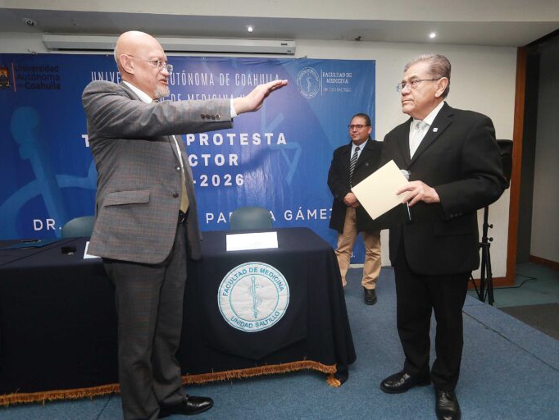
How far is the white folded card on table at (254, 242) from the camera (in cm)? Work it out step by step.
Opposite edges: (225, 243), (277, 240)
True size ~ 28.5 cm
Apparent size = sqrt((277 - 225)**2 + (243 - 240)**2) = 52 px
Focal length ~ 330 px
Depth = focal length * true size / apparent size = 330 * 28.5 / 52 = 180.9 cm
